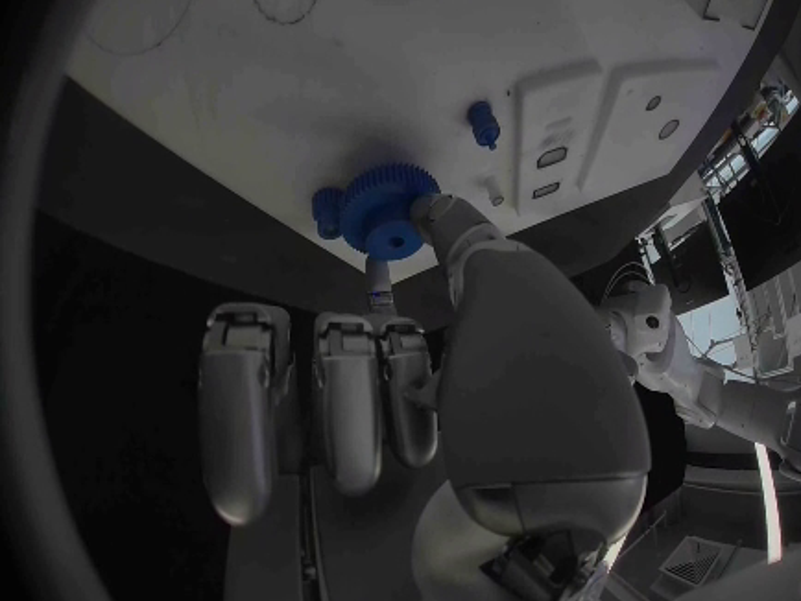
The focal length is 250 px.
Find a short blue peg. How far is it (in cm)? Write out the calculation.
Pixel: (484, 122)
Opposite edges: (474, 102), (494, 148)
Size in the image = √((494 - 474)² + (148 - 102)²) = 50 px
Physical size ≈ 2.3 cm
Depth = focal length · physical size / size in the image = 250 · 2.3 / 50 = 11.5 cm
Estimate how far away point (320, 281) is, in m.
0.246
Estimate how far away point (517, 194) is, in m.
0.190
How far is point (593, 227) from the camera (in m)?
0.331
